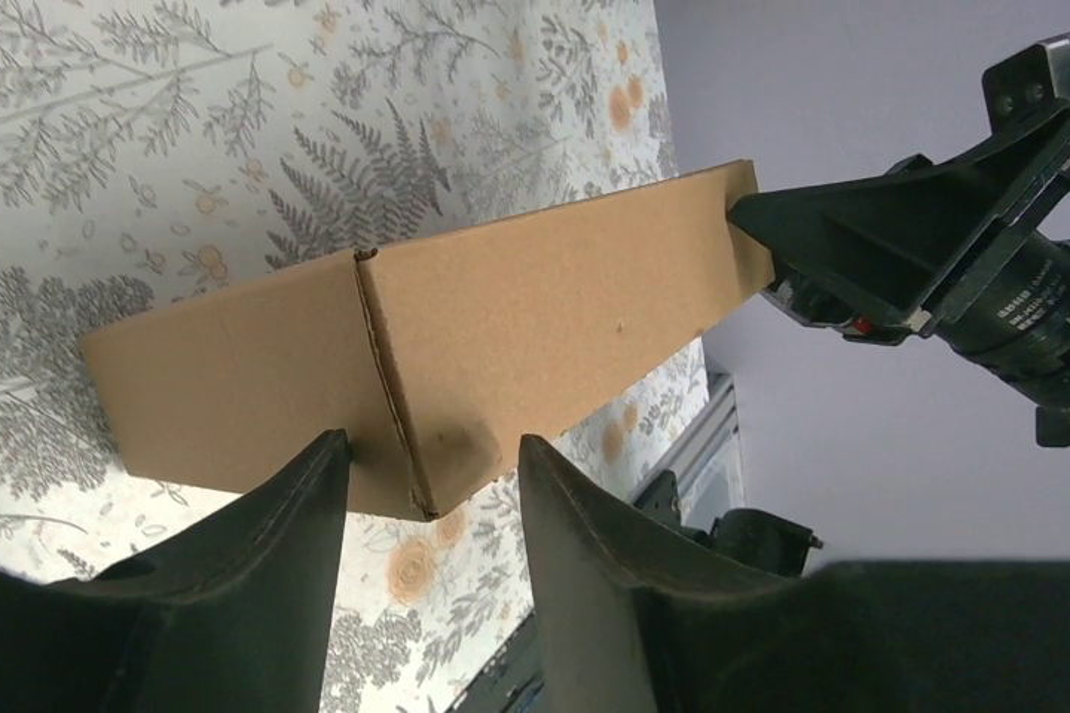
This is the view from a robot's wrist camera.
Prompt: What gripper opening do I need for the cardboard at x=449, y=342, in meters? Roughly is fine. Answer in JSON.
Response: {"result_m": 0.06}

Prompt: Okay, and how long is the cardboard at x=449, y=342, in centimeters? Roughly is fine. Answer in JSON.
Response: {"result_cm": 26}

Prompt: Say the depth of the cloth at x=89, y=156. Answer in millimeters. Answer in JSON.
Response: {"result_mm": 257}

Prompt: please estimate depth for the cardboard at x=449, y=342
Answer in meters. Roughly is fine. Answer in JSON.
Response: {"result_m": 0.15}

